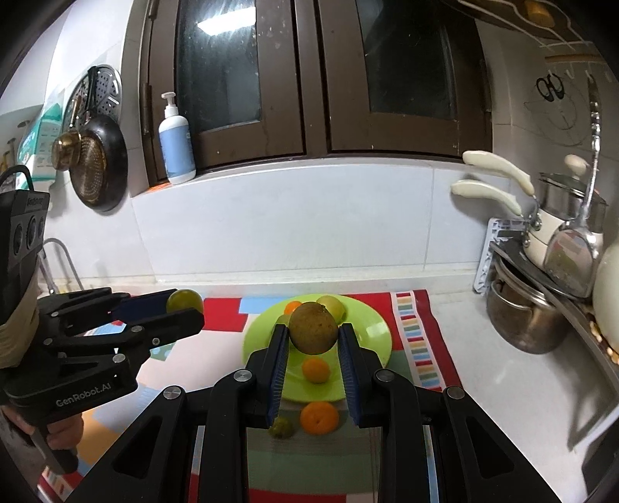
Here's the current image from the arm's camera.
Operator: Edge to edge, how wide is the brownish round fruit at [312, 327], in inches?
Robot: 0.9 inches
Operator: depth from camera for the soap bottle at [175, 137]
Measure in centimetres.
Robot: 33.4 centimetres
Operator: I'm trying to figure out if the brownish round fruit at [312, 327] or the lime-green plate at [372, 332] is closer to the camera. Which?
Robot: The brownish round fruit
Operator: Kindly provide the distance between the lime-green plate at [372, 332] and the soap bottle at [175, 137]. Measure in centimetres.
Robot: 48.2 centimetres
